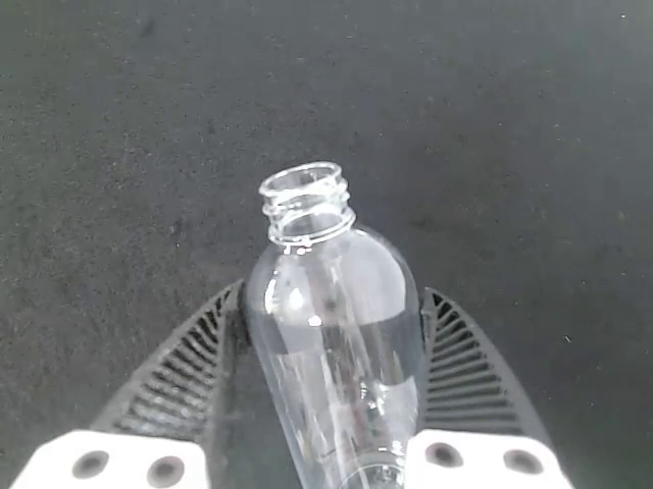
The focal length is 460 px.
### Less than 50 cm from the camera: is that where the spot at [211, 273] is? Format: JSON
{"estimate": true}

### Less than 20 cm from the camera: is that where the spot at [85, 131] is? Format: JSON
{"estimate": false}

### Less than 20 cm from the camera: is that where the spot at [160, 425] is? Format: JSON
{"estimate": true}

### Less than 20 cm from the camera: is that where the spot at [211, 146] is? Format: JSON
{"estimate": false}

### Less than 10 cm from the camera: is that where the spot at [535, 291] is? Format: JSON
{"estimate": false}

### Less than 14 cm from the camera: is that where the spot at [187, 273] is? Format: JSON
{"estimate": false}

